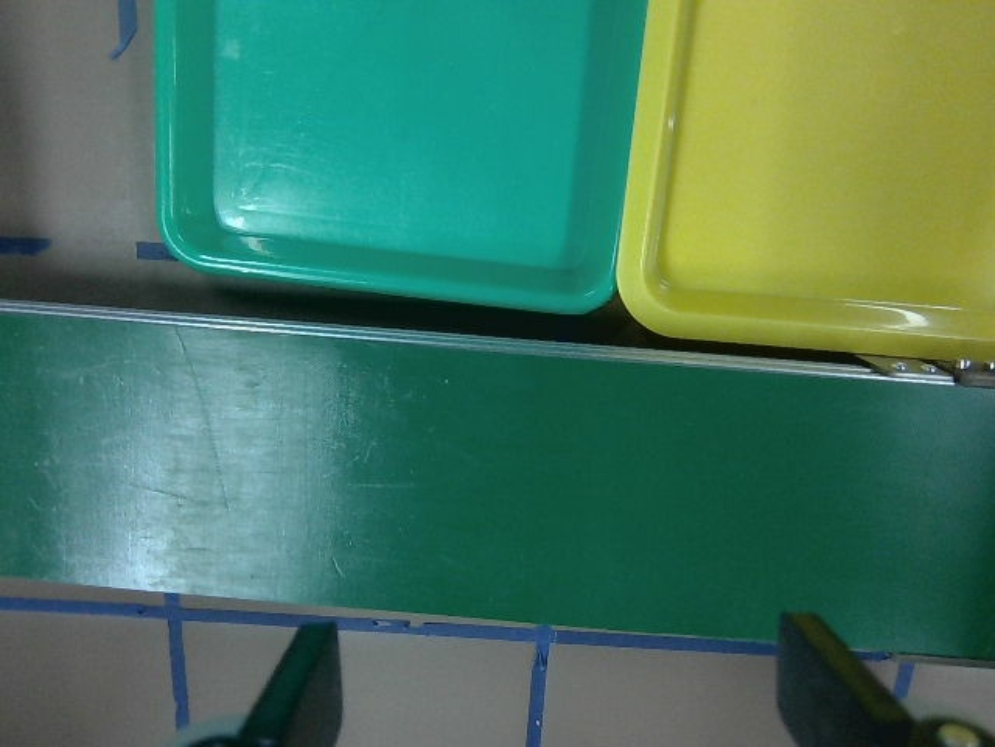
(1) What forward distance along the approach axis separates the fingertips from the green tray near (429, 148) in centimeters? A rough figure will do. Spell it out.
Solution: twenty-five centimetres
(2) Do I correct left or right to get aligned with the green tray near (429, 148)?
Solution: left
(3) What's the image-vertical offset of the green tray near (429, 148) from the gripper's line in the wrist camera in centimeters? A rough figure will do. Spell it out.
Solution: up: fifteen centimetres
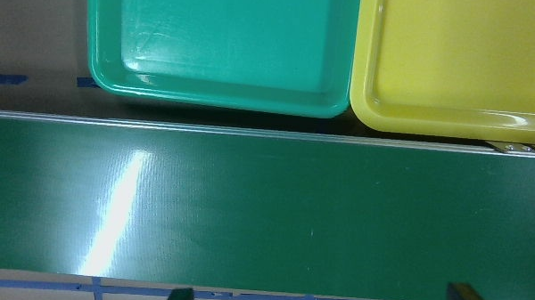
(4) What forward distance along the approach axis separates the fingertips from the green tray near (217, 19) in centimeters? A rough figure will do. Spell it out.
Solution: twenty-five centimetres
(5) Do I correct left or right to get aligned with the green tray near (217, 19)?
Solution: left
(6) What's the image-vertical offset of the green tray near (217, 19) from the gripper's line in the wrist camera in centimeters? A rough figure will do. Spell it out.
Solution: up: fifteen centimetres
